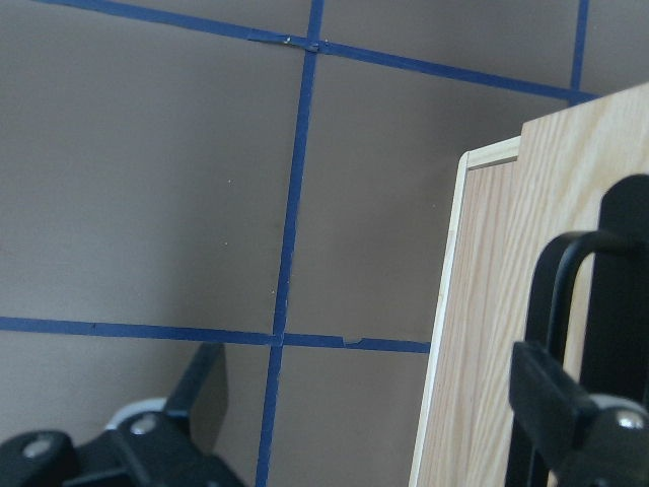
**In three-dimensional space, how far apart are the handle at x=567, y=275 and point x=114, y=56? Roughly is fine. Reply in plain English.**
~0.34 m

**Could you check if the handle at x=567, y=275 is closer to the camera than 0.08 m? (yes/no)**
no

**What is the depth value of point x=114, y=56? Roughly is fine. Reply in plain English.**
That's 0.35 m.

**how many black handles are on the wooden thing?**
just one

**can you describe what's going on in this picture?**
a grey surface is marked off into a grid with strips of blue tape. on the right there's a light wooden object with a black handle, and dark gripper parts poke in along the bottom edge.

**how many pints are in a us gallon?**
8 pints

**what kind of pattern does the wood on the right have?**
natural wood grain

